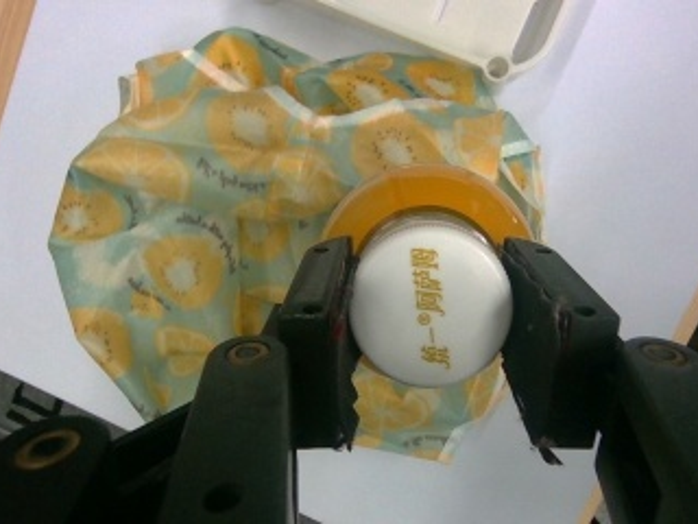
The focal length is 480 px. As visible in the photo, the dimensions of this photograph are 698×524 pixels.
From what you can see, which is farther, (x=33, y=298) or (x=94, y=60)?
(x=33, y=298)

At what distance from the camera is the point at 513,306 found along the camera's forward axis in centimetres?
9.2

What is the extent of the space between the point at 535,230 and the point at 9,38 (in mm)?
414

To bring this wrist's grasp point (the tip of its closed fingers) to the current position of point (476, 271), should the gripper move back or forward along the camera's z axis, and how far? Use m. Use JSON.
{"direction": "back", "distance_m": 0.024}

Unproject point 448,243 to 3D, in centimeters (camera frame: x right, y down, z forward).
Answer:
(1.9, -0.3, 8.8)

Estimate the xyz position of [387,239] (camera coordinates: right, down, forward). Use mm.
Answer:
(7, -4, 90)

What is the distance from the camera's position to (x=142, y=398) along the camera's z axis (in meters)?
0.289

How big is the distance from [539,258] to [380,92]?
18.5 cm

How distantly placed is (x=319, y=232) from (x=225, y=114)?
0.311 ft

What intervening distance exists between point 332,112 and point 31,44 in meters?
0.251

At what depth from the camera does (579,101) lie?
297 millimetres

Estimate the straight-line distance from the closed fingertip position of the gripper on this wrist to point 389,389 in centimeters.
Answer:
14.2

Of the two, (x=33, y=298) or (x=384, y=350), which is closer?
(x=384, y=350)

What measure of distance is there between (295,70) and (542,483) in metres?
0.315

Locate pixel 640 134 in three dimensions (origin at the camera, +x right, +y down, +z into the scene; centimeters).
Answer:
(18.9, -8.3, 29.3)

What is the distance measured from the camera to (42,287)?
378 millimetres

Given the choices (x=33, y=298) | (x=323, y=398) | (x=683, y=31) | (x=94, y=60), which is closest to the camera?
(x=323, y=398)

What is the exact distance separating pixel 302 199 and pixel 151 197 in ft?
0.265

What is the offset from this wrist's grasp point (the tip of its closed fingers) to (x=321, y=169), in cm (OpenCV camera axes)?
(-3.2, -5.6, 13.6)

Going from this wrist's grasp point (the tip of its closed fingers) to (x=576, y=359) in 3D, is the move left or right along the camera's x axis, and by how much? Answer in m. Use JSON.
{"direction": "right", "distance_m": 0.018}

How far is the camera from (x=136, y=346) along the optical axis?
297mm

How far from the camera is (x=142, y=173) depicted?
0.800 feet

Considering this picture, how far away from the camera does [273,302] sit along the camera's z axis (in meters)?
0.328

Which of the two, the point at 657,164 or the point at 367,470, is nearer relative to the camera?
the point at 657,164

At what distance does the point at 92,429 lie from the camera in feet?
0.205

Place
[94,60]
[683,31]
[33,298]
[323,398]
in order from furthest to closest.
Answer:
[33,298] > [94,60] > [683,31] > [323,398]

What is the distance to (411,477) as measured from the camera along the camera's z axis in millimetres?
342
